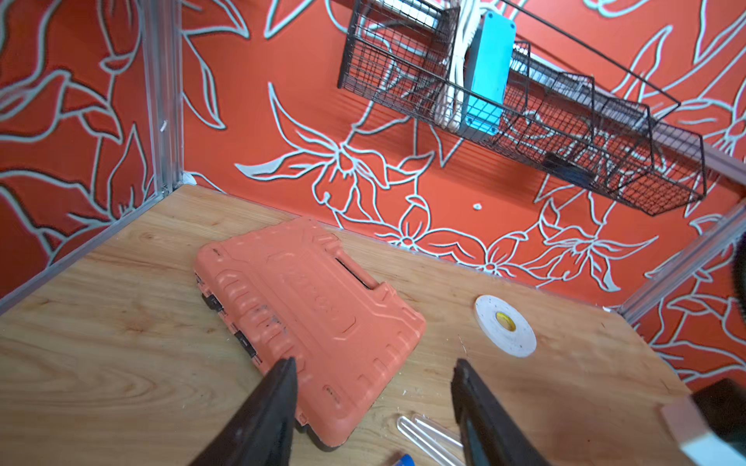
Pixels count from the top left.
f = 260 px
What's the distance from the claw tips to the orange case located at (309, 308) (centimeters)? About 23.6 centimetres.
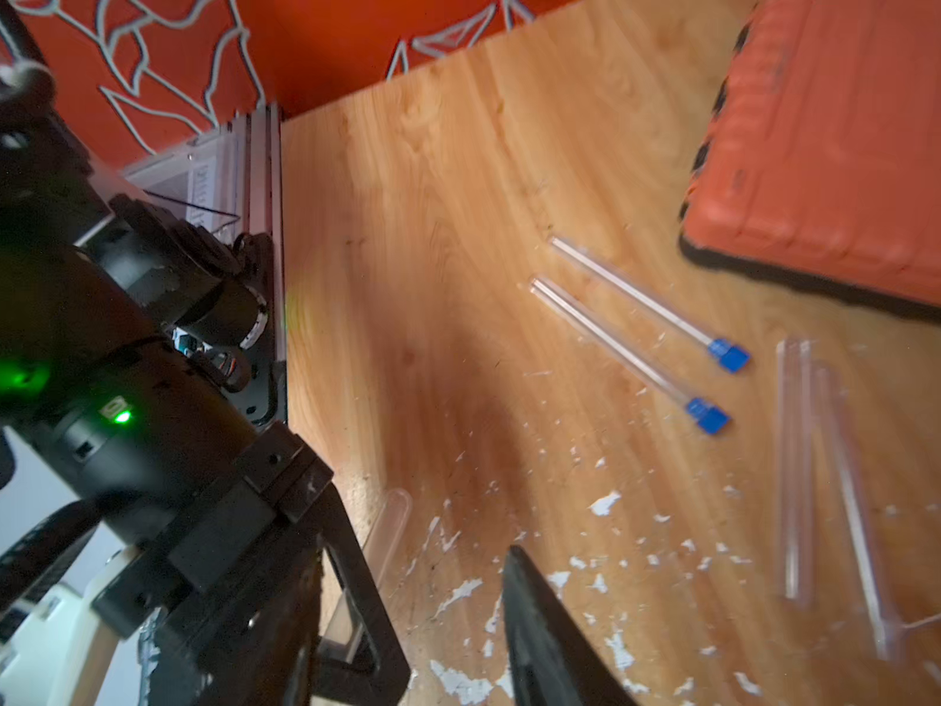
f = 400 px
What's the distance from the claw tips to the blue stopper located at (705, 413) (centimeters)? About 24.6 centimetres.
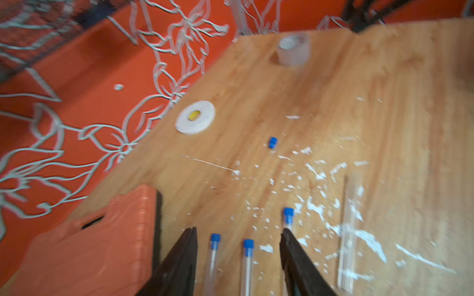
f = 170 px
What's the distance from the claw tips to the blue stopper located at (272, 143) (centimeters)? About 26.2 centimetres.
